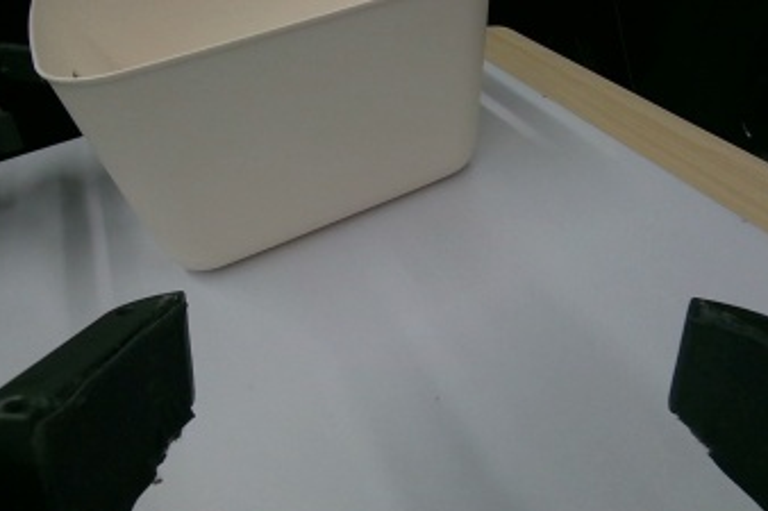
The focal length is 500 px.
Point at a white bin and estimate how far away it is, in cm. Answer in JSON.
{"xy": [269, 112], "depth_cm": 26.9}
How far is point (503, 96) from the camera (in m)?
0.456
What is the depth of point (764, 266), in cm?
30.2
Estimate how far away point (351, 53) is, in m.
0.268
